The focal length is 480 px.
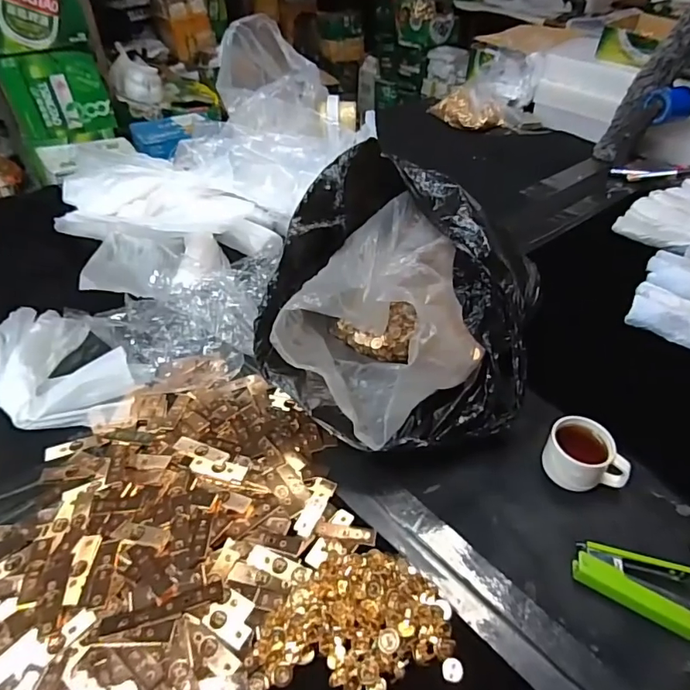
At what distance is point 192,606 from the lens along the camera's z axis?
0.427 meters

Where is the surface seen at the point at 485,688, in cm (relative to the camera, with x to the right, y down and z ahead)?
(11.0, 26.3, 37.9)

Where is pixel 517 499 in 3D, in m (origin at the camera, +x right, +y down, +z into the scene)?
(0.178, 0.157, 0.491)

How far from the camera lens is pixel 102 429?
22.24 inches

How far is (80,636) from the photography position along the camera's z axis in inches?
16.21

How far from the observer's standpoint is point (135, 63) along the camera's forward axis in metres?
1.777

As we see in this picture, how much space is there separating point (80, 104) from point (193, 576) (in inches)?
66.05

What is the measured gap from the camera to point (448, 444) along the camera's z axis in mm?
509

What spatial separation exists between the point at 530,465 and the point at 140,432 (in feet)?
1.406

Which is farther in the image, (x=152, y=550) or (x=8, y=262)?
(x=8, y=262)

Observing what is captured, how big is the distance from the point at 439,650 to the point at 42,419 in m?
0.464

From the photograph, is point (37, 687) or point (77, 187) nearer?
point (37, 687)

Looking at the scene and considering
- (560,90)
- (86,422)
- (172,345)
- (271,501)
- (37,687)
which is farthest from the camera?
(560,90)

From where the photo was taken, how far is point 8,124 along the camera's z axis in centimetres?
185.5

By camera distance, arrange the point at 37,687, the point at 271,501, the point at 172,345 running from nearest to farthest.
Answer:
the point at 37,687 < the point at 271,501 < the point at 172,345

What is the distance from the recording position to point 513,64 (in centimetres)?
126.2

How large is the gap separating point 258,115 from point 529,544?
0.868m

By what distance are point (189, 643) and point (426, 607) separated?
192 millimetres

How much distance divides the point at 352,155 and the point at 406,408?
30.3 cm

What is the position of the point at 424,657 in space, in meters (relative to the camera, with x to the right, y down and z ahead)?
(0.065, 0.246, 0.393)

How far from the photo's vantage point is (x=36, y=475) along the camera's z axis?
1.733 feet

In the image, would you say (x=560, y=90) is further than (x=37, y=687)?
Yes

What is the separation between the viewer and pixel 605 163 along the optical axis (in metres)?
1.077
